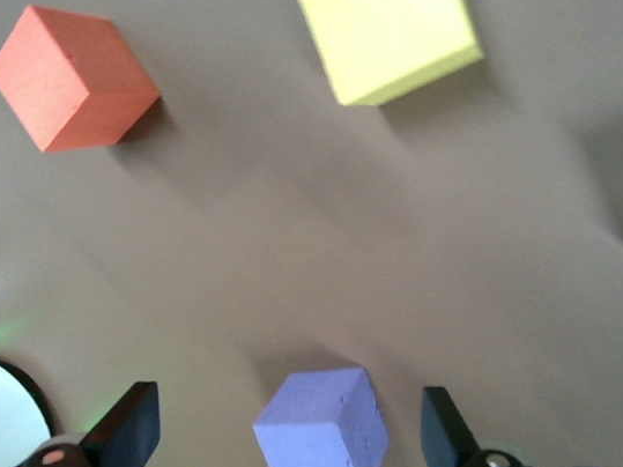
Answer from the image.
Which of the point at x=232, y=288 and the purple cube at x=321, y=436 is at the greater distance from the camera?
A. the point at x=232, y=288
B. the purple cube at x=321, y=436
A
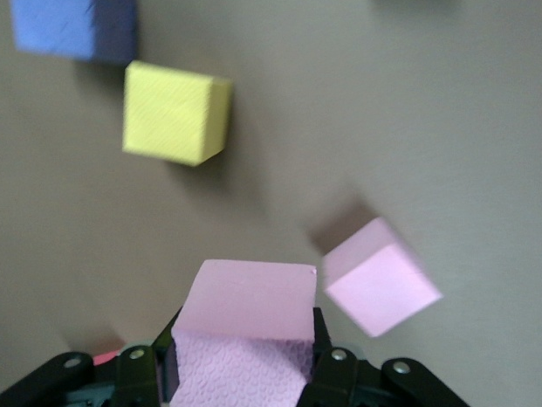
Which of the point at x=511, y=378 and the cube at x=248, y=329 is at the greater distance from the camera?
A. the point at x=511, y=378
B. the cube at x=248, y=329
A
